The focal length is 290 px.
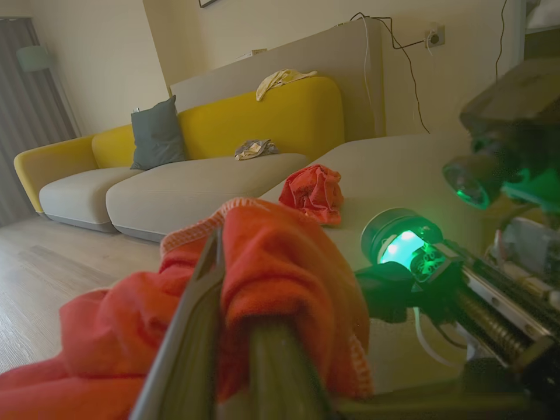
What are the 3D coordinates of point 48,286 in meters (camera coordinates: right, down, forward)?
(-1.135, 0.383, 1.267)

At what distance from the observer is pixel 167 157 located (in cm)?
176.0

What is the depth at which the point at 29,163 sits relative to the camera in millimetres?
2128

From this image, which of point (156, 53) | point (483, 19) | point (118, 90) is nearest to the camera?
point (483, 19)

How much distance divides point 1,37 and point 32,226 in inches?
78.86

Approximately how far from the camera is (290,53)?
1585 mm

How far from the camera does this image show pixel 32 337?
0.94 m

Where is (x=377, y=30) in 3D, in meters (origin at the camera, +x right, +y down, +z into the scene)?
(0.489, -0.909, 1.476)

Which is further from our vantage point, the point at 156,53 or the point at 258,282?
the point at 156,53

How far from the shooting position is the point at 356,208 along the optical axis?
0.63 meters

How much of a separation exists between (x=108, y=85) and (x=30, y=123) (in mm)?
1146

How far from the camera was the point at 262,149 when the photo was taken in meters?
1.34

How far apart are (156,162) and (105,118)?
1526mm

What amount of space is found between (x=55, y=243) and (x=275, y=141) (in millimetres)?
1678

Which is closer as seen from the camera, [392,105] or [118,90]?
[392,105]

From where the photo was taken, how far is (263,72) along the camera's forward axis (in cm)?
170.1

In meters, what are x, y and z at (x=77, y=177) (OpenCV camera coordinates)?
(-1.564, -0.250, 2.022)

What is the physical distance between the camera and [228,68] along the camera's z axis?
1787mm

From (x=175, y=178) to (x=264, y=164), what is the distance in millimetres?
464

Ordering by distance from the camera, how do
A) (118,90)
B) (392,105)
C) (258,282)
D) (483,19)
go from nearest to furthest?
(258,282)
(483,19)
(392,105)
(118,90)

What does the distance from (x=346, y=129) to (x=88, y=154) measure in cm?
229.6

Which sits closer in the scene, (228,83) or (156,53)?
(228,83)

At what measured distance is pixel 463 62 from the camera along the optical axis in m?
1.43
